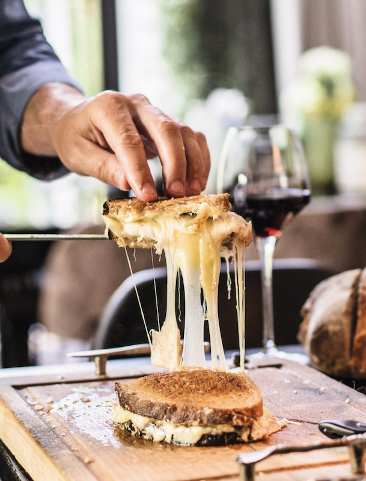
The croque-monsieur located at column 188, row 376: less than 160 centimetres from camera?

yes

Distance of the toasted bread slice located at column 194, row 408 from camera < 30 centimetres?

no

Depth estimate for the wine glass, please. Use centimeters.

89.1 centimetres

